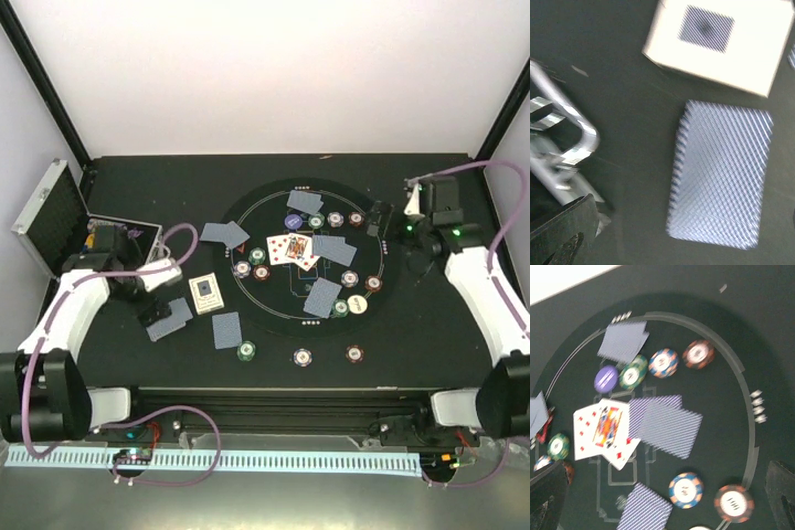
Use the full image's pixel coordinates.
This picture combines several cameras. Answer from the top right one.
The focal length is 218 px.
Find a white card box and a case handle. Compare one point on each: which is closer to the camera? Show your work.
White card box: at (721, 41), depth ≈ 15.5 cm
Case handle: at (558, 138), depth ≈ 18.8 cm
Comparison: 15.5 < 18.8
Answer: white card box
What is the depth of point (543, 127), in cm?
18.1
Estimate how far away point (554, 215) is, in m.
0.07
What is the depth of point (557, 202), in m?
0.16
